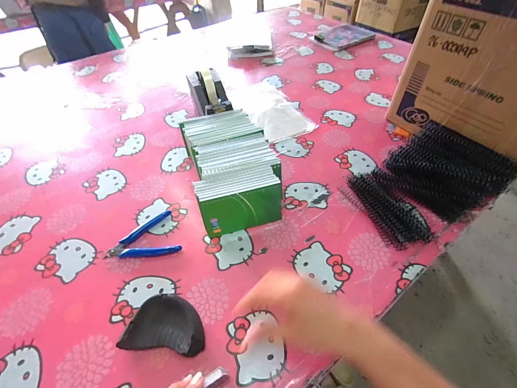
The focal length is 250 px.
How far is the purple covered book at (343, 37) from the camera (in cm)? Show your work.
Opposite edges: (311, 38), (375, 33)
Physical span across the line of sight: about 25.1 cm
Span in pixels = sqrt((375 - 311)^2 + (38 - 33)^2) = 64 px
Depth = focal length * physical span / span in pixels = 250 * 25.1 / 64 = 98.0 cm
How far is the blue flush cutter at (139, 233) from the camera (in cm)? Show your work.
Opposite edges: (106, 256), (171, 211)
Physical span across the line of sight: about 13.6 cm
Span in pixels = sqrt((171 - 106)^2 + (256 - 211)^2) = 79 px
Depth = focal length * physical span / span in pixels = 250 * 13.6 / 79 = 43.0 cm
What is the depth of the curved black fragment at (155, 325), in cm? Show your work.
Opposite edges: (116, 344), (205, 343)
Physical span across the line of sight: about 11.8 cm
Span in pixels = sqrt((205 - 116)^2 + (344 - 343)^2) = 89 px
Depth = focal length * physical span / span in pixels = 250 * 11.8 / 89 = 33.1 cm
